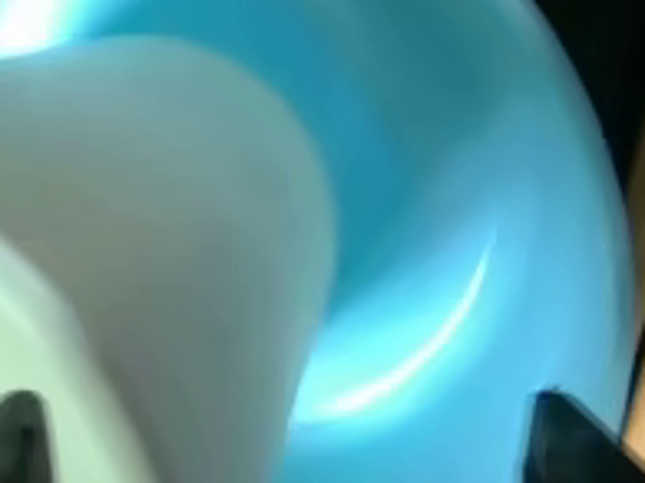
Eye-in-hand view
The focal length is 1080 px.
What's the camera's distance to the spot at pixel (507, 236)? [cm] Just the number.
14.0
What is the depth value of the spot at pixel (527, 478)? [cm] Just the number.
10.1
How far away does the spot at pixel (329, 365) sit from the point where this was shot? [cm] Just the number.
15.8
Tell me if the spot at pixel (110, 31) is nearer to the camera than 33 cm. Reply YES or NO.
YES
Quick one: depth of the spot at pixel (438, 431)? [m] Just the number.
0.149
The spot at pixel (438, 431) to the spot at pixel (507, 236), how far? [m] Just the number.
0.029
